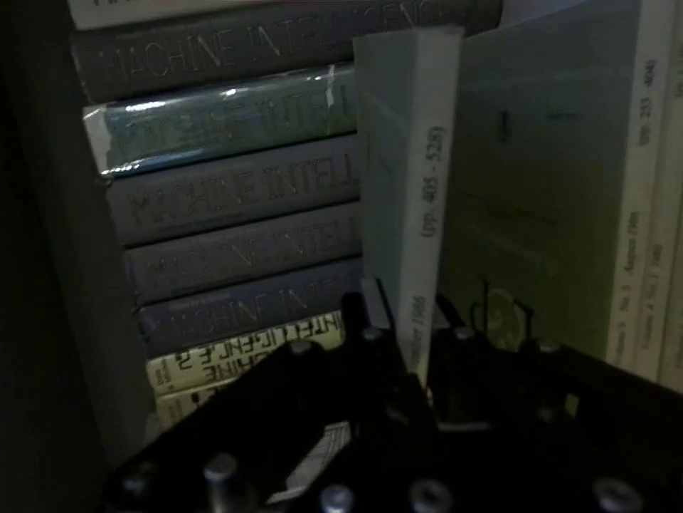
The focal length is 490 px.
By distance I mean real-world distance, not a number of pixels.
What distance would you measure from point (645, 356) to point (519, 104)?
0.106 meters

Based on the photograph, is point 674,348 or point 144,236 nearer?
point 674,348

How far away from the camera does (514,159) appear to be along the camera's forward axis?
0.215 meters

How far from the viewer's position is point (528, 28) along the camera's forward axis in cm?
19.4

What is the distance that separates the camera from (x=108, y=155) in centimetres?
27.5

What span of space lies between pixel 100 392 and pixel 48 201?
0.201m

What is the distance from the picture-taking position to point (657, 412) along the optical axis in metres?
0.103

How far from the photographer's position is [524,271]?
0.220 metres

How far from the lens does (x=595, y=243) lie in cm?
17.9

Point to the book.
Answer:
(431,164)

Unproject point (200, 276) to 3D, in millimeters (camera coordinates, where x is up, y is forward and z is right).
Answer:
(-13, 313, -93)

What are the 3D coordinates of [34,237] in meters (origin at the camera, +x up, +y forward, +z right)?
(0.017, 0.405, -0.268)

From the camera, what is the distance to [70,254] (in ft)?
1.445

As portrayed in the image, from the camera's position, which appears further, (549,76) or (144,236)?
(144,236)

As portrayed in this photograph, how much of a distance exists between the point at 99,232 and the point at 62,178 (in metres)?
0.058

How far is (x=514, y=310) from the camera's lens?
23.3 centimetres

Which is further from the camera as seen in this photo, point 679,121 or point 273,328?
point 273,328

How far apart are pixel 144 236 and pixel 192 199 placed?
3.8 centimetres
